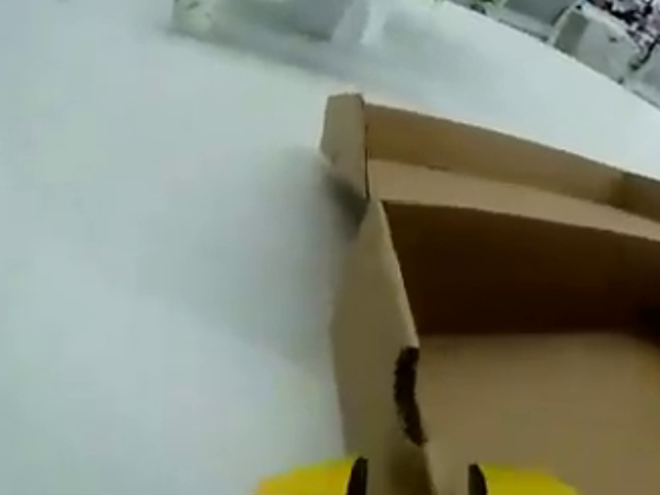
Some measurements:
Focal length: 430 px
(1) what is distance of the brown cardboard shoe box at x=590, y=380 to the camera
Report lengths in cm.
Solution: Approximately 20.2 centimeters.
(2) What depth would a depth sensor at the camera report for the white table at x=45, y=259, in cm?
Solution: Approximately 21.2 centimeters.
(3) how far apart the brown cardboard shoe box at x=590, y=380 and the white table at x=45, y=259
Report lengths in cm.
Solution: Approximately 32.4 centimeters.
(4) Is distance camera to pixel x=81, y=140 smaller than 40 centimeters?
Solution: Yes.
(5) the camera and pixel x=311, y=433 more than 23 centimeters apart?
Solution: No.
